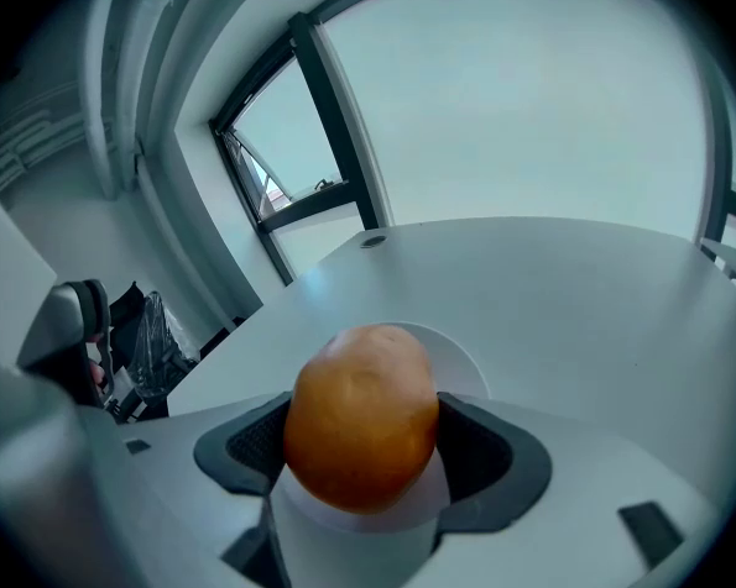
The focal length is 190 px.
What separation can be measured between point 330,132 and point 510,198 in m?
0.71

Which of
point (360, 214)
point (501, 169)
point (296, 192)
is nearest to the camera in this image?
point (501, 169)

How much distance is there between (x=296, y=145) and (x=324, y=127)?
275 millimetres

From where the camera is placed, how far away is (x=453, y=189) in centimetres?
62.1

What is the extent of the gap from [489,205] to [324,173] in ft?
2.45

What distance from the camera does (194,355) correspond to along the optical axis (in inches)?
53.76

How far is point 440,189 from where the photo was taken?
2.108 feet

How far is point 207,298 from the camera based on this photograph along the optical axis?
133.7 cm

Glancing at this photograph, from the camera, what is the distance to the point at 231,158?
87.4 centimetres

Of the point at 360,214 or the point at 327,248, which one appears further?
the point at 327,248

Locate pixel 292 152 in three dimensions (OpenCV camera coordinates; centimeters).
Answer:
(-38.6, -74.1, 80.0)

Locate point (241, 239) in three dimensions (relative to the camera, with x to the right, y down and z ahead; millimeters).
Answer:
(-824, -367, 1061)

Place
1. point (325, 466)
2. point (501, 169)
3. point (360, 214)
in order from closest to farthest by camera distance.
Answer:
point (325, 466) < point (501, 169) < point (360, 214)

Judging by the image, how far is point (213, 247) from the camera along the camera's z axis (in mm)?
1087

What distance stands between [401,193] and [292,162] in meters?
0.62

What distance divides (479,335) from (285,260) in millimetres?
1380

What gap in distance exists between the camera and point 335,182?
0.79 metres

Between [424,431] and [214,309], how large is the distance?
6.390 ft

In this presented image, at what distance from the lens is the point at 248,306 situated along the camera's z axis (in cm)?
144.3

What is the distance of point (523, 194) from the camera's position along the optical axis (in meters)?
0.51

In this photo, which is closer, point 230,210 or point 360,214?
point 360,214

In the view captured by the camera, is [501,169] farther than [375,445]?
Yes

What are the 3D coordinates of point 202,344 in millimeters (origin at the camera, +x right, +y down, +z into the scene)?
(-1636, 489, 1439)
